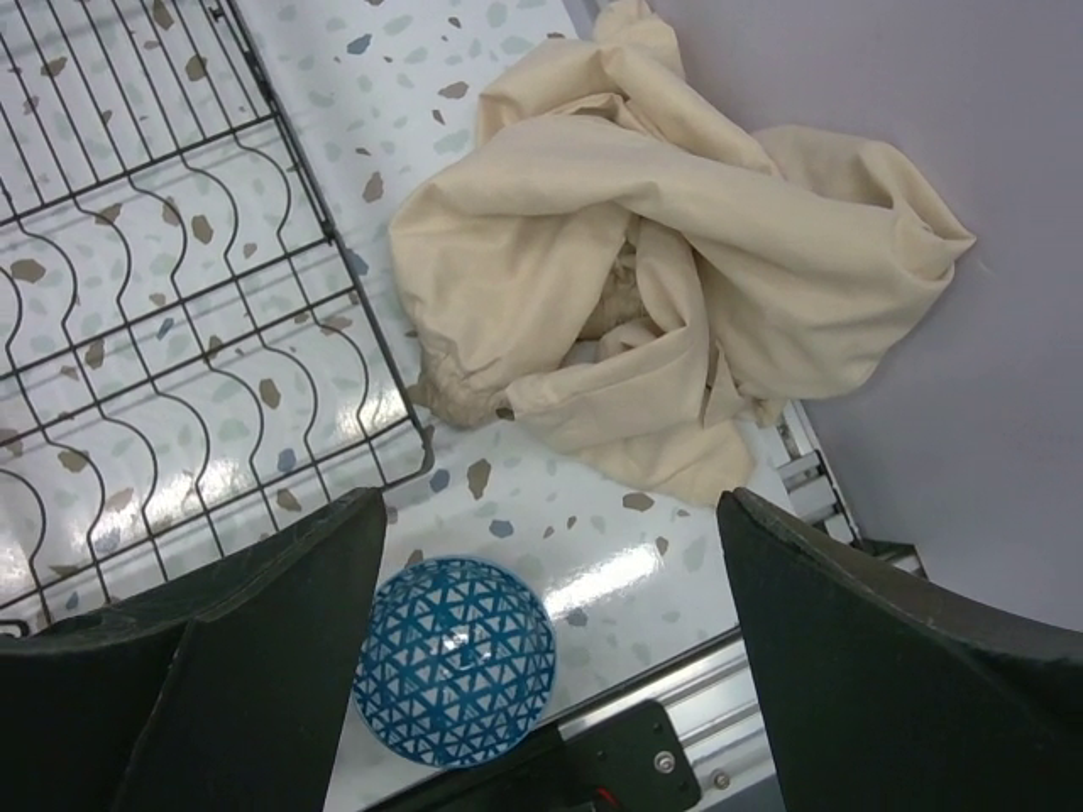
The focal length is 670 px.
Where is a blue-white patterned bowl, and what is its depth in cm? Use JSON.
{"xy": [457, 669], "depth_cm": 34.8}
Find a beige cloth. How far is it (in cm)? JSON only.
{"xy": [742, 271], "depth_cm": 33.4}
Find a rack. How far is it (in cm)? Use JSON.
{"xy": [200, 384], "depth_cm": 43.2}
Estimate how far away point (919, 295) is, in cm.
29.9
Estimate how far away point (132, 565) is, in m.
0.420
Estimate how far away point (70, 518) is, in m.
0.419
